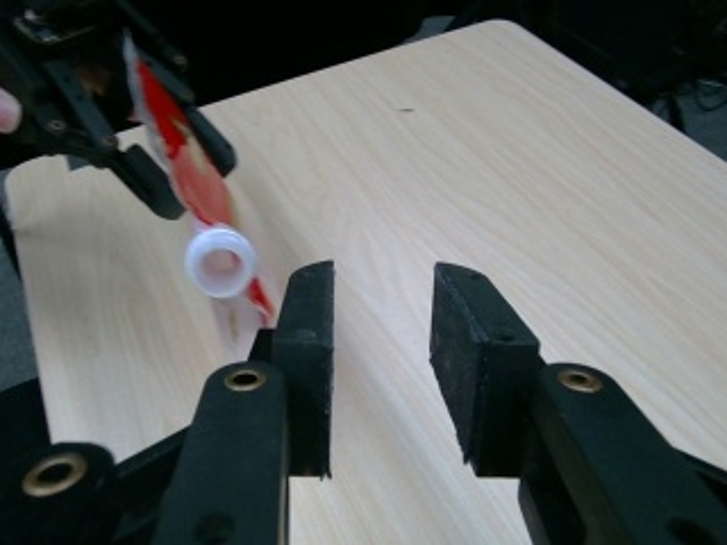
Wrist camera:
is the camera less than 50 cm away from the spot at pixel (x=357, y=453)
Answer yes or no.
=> yes
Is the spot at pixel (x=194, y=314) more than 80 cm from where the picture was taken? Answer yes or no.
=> no
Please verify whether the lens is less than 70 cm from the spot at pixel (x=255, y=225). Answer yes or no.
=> yes
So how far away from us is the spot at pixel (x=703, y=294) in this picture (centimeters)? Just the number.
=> 38.2
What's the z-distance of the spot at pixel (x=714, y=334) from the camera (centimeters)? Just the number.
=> 36.0
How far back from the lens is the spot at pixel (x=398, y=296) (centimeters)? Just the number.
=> 37.1
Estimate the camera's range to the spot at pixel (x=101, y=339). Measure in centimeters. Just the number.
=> 34.1
